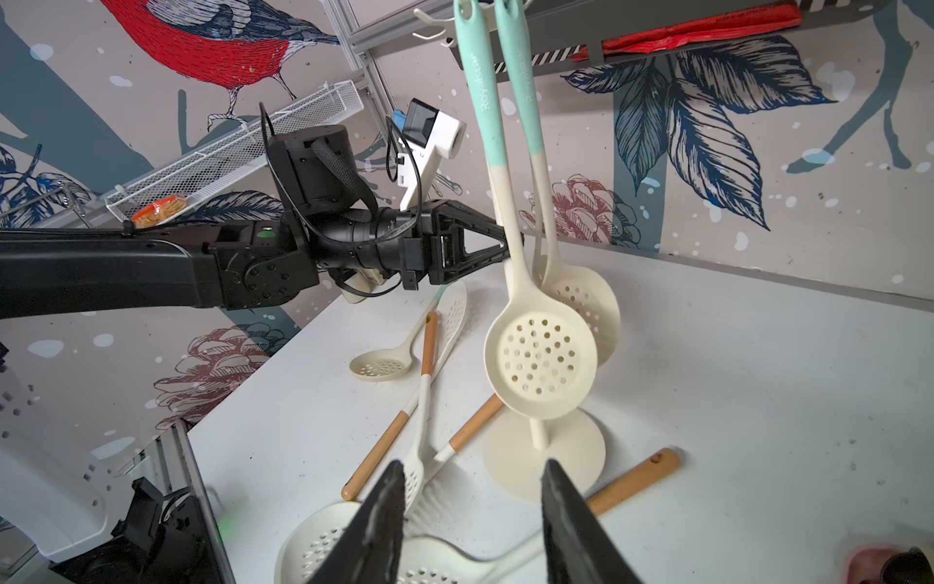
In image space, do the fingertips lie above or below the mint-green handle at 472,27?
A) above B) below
B
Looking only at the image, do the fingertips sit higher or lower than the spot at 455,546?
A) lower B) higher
B
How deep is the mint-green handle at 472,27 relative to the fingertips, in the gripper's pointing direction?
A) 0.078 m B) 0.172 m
B
